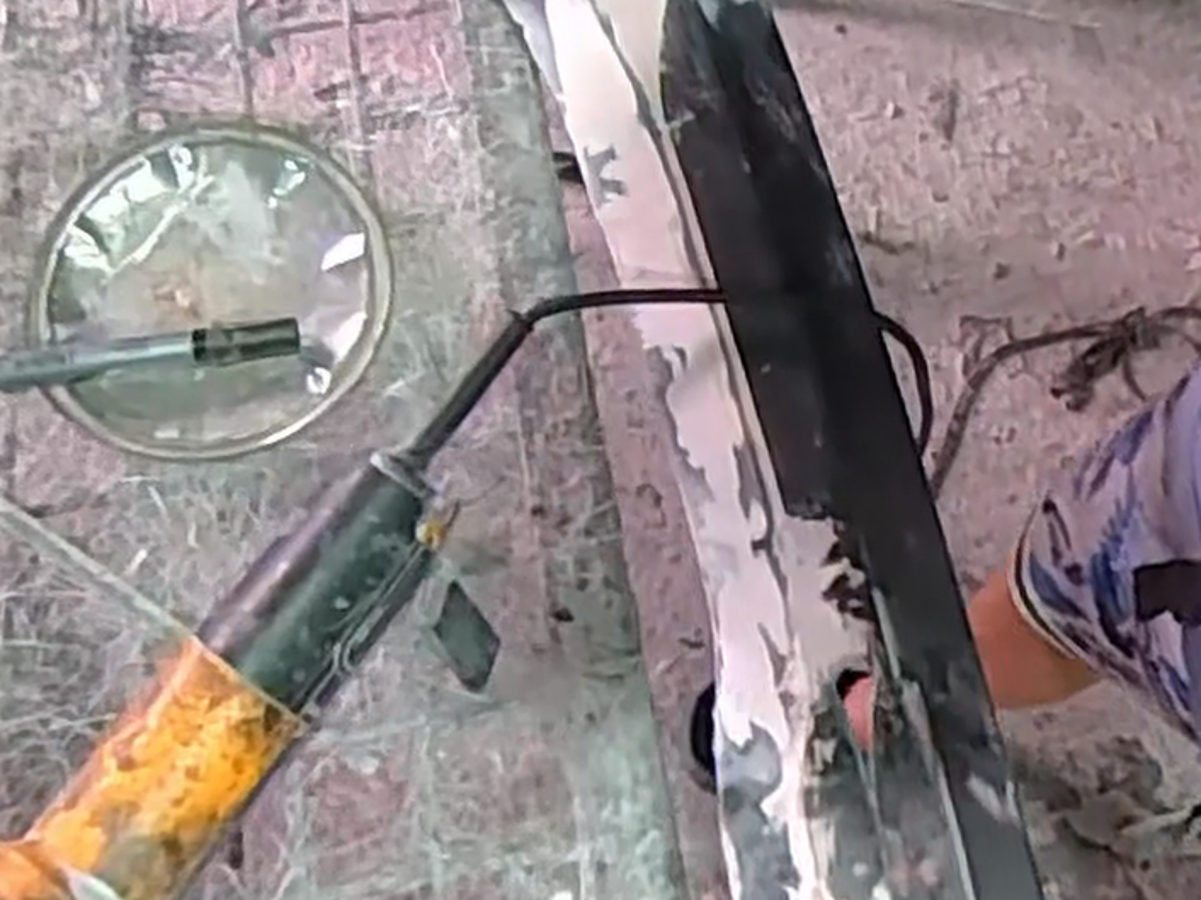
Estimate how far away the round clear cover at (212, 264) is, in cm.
56.6
